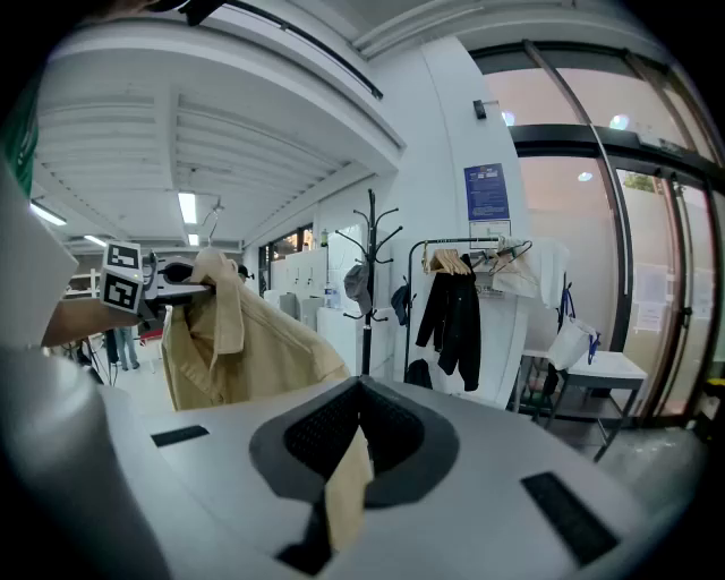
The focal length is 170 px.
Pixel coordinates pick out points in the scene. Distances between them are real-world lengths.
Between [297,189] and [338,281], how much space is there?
1.82 m

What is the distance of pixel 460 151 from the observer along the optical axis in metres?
1.07

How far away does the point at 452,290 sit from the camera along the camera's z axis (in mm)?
1017

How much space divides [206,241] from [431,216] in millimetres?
4871

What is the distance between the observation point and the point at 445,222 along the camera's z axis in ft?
4.04

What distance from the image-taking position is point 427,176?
1.29 metres

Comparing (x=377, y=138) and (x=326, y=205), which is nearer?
(x=377, y=138)

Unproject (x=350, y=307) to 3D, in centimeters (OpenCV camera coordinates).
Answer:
(-9.2, 13.0, 135.6)

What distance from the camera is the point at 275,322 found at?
20.7 cm

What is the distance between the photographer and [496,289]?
0.98 m

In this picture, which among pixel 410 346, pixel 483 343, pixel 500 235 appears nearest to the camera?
pixel 500 235

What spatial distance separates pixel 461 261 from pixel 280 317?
1049 mm

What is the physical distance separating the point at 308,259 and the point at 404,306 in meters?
1.09

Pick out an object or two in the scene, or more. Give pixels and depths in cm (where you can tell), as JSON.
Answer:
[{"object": "thin tan strip", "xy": [346, 492]}, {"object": "coat rack", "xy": [372, 273], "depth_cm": 93.4}, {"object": "tan jacket", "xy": [228, 352], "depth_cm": 18.0}]

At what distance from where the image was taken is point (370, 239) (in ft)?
3.03

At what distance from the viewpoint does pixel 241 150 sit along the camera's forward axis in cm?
123.3

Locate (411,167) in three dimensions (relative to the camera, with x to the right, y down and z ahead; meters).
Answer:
(0.470, -1.176, 1.380)
